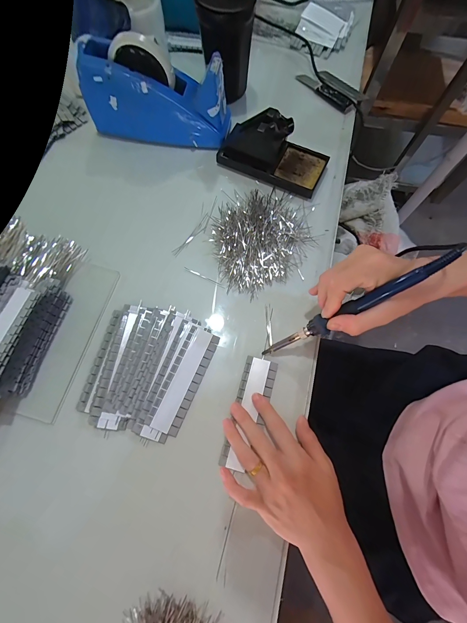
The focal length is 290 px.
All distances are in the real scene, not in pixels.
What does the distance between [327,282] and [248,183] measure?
25.1 cm

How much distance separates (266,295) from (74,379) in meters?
0.263

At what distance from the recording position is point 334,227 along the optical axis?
42.7 centimetres

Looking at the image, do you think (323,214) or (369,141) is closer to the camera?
(323,214)

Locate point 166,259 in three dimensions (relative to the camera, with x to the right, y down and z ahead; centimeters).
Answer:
(-9.3, -7.3, 40.0)

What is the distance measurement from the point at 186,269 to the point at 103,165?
23.4cm

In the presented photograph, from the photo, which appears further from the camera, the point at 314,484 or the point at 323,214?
the point at 323,214

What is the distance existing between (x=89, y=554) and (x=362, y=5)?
990 mm

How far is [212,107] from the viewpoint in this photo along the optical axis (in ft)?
1.370

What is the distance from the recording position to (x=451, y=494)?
280 millimetres

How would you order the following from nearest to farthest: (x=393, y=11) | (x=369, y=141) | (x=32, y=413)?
1. (x=32, y=413)
2. (x=393, y=11)
3. (x=369, y=141)

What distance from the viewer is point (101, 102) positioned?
1.388 feet

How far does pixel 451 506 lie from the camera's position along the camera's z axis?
0.281m

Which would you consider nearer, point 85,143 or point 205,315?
point 205,315

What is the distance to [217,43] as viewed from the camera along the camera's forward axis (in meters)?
0.424

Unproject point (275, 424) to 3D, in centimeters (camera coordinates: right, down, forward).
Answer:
(4.6, 12.4, 31.6)

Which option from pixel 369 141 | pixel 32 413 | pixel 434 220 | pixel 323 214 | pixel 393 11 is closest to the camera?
pixel 32 413

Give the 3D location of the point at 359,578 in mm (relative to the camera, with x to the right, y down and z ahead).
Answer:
(115, 244, 264)

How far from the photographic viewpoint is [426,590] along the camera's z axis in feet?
1.095

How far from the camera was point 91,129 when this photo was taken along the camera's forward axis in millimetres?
478

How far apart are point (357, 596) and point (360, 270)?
0.962 ft

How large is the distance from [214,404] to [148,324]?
0.421 ft

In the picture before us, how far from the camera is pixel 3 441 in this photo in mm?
328
